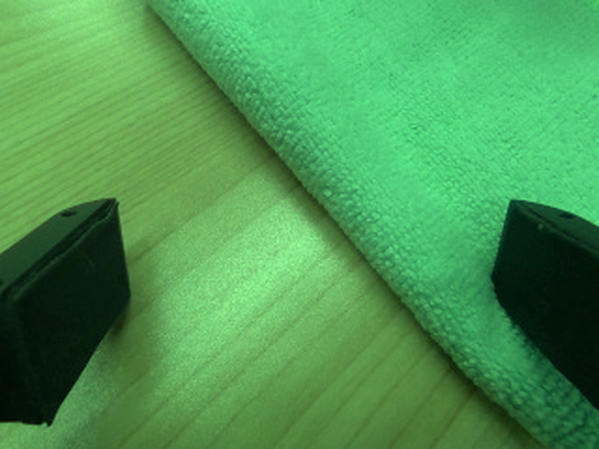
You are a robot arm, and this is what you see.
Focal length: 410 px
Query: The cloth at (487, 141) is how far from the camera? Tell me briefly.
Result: About 10.9 centimetres.
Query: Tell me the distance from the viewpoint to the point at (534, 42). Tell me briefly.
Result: Depth: 12.9 centimetres.
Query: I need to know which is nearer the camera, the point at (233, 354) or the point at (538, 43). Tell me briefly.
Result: That's the point at (233, 354).
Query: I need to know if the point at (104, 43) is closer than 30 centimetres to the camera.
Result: yes
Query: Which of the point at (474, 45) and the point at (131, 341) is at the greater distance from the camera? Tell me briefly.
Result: The point at (474, 45) is deeper.
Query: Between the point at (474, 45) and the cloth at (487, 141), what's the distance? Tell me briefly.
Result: About 3.6 centimetres, straight-line.
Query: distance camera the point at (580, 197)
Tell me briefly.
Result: 10.4 centimetres or so.
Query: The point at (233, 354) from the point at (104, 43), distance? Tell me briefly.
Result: I'd say 10.6 centimetres.
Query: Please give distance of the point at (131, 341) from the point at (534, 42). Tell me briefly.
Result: About 14.5 centimetres.
